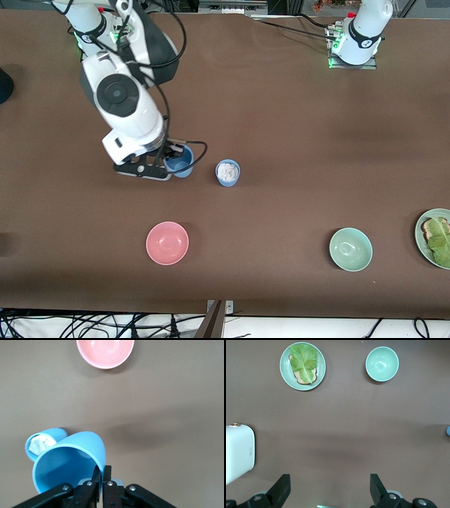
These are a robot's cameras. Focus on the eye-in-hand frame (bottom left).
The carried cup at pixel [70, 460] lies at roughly 21.8 centimeters from the camera.
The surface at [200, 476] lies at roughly 45.2 centimeters from the camera.
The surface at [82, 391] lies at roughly 39.2 centimeters from the camera.
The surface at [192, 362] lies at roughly 37.7 centimeters from the camera.
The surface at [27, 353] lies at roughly 36.9 centimeters from the camera.
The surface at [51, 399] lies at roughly 39.6 centimeters from the camera.
